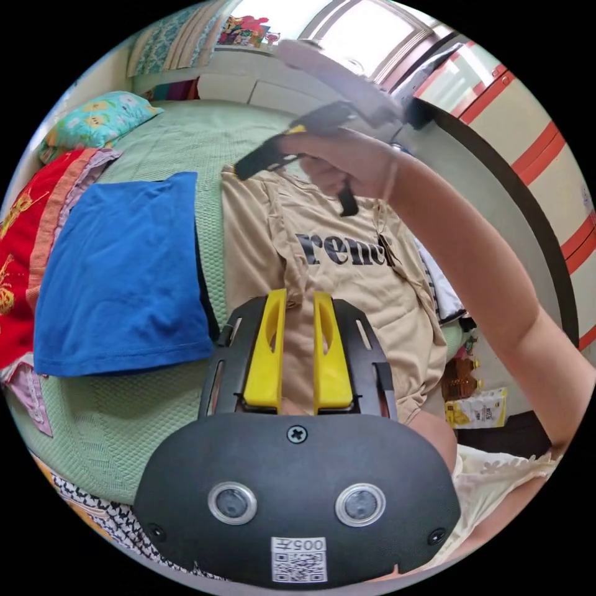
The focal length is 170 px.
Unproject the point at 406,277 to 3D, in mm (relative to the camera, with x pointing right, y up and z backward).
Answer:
(394, 101, -586)

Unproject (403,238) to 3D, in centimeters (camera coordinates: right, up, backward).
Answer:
(42.7, 27.3, -63.1)

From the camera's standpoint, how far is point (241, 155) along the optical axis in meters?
0.520

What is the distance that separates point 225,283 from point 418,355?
59.0cm

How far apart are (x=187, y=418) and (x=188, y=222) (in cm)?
36.9

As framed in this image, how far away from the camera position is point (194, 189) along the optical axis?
1.064ft

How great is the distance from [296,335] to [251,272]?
0.514ft

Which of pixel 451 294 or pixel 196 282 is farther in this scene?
pixel 451 294

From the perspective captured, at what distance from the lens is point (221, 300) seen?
29.3 centimetres

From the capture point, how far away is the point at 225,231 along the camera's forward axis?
1.105ft

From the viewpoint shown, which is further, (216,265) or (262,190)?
(262,190)

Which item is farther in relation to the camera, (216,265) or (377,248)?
(377,248)

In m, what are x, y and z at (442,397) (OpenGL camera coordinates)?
(1.759, -1.171, -1.566)

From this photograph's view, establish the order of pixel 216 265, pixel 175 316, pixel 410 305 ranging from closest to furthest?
pixel 175 316
pixel 216 265
pixel 410 305

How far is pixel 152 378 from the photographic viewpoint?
0.223 m

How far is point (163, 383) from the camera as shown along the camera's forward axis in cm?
23.1

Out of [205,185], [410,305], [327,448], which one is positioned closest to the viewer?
[327,448]

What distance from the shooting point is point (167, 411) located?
218mm

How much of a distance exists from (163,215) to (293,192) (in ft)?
1.294

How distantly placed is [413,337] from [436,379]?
199mm

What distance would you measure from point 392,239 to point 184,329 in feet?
2.420

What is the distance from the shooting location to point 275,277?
368 mm

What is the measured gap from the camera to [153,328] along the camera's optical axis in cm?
20.3
